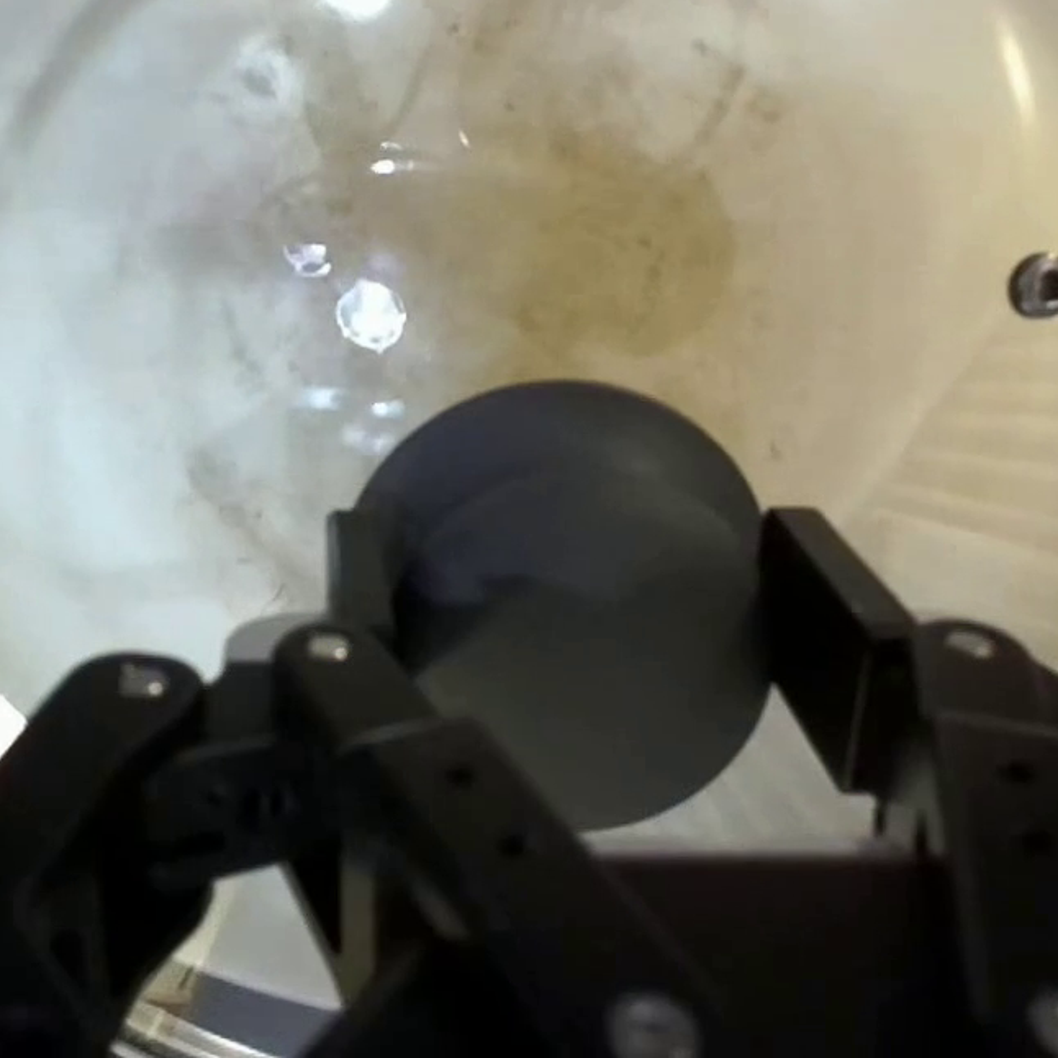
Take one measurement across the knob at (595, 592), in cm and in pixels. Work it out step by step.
Real size: about 5.9 cm
Edge pixels: (413, 433), (752, 730)
Size in pixels = sqrt((752 - 413)^2 + (730 - 433)^2) = 451 px
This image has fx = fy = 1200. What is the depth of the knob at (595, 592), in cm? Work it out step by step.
Depth = focal length * real size / size in pixels = 1200 * 5.9 / 451 = 15.7 cm
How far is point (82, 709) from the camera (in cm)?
11.2
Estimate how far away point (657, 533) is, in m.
0.15
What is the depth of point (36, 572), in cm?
21.3
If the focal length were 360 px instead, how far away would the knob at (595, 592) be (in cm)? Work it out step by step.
Depth = focal length * real size / size in pixels = 360 * 5.9 / 451 = 4.7 cm
